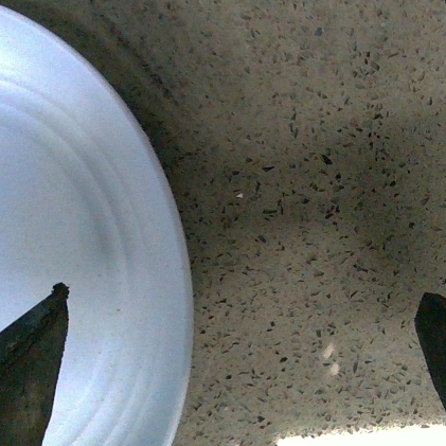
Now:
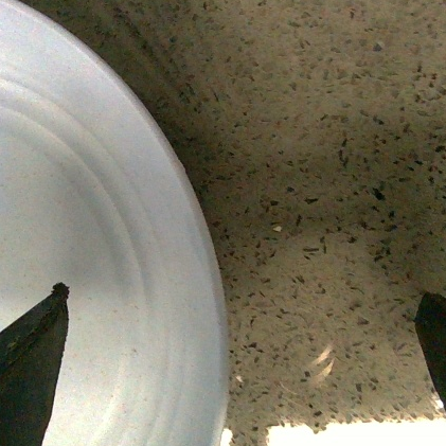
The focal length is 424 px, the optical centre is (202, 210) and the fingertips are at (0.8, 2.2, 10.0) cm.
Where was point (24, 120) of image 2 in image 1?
[21, 115]
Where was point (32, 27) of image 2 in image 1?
[24, 33]
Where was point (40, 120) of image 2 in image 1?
[35, 115]
